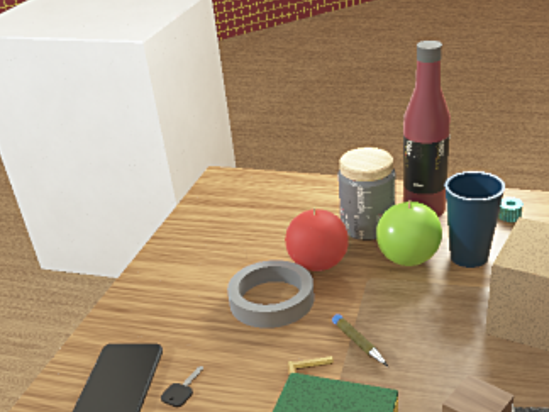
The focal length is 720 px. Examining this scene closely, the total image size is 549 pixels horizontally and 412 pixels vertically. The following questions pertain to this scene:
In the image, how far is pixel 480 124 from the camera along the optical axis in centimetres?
284.2

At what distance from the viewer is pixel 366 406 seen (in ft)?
2.105

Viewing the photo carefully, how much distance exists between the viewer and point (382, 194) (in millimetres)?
913

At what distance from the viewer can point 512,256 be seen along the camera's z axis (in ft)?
2.389

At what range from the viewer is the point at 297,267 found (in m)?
0.873

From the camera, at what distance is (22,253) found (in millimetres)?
2333

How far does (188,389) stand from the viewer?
738 mm
